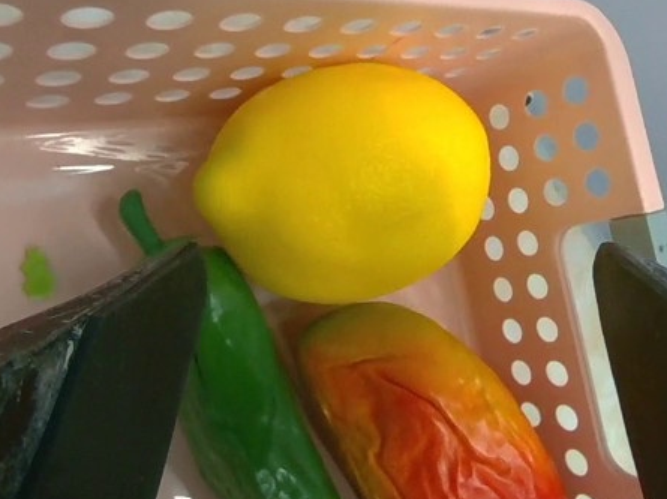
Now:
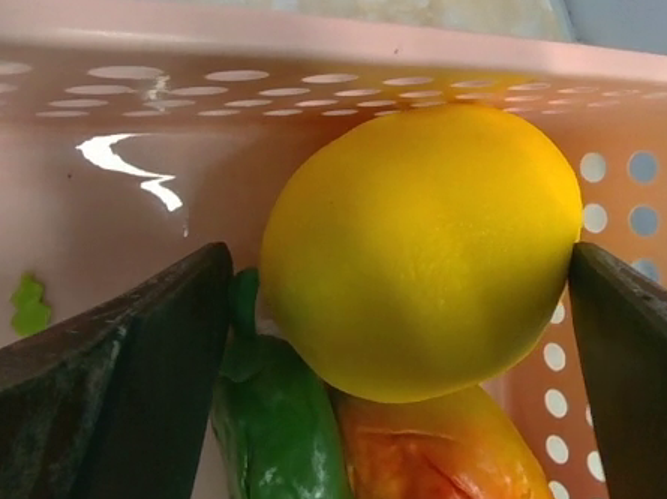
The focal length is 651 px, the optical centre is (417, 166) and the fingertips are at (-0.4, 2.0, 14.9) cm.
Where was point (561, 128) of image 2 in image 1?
[467, 89]
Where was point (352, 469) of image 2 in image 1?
[325, 402]
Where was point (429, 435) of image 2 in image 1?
[383, 357]
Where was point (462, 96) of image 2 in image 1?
[362, 54]
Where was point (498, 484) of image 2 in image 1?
[454, 386]
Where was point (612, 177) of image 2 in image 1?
[515, 120]
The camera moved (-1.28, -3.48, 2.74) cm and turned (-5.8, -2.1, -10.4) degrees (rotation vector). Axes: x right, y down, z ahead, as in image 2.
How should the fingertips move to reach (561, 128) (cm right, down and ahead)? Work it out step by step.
Match in image 1: (467, 89)
Lens distortion: small
Without the rotation = (467, 89) rotated by (5.8, 2.1, 10.4) degrees = (511, 34)
Shift in y = 34 − 128 = -94 px
Pixels from centre = 34 − 166 = -132 px
Depth = (focal length × move down − pixels from centre × move ahead) / shift = (651 × (-3.48) − (-132) × 2.74) / (-94) = (-2265.48 − (-361.68)) / (-94) = -1903.8 / (-94) = 20.3 cm
Right of the camera = (x − centre x) × depth / focal length = (561 − 417) × 20.3 / 651 = 4.5 cm
Down from the camera = (y − centre y) × depth / focal length = (128 − 166) × 20.3 / 651 = -1.2 cm
Offset = (right, down, depth) − fingertips = (4.5, -1.2, 20.3) − (-0.4, 2.0, 14.9) = (4.9, -3.2, 5.4) cm
If I closed now, would that point be between the fingertips? no
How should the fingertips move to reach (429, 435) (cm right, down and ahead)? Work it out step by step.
Match in image 1: (383, 357)
Lens distortion: small
Without the rotation = (383, 357) rotated by (5.8, 2.1, 10.4) degrees = (380, 280)
Shift in y = 280 − 435 = -155 px
Pixels from centre = 280 − 166 = 114 px
Depth = (focal length × move down − pixels from centre × move ahead) / shift = (651 × (-3.48) − 114 × 2.74) / (-155) = (-2265.48 − 312.36) / (-155) = -2577.84 / (-155) = 16.6 cm
Right of the camera = (x − centre x) × depth / focal length = (429 − 417) × 16.6 / 651 = 0.3 cm
Down from the camera = (y − centre y) × depth / focal length = (435 − 166) × 16.6 / 651 = 6.9 cm
Offset = (right, down, depth) − fingertips = (0.3, 6.9, 16.6) − (-0.4, 2.0, 14.9) = (0.7, 4.9, 1.7) cm
If I closed now, would that point be between the fingertips? no
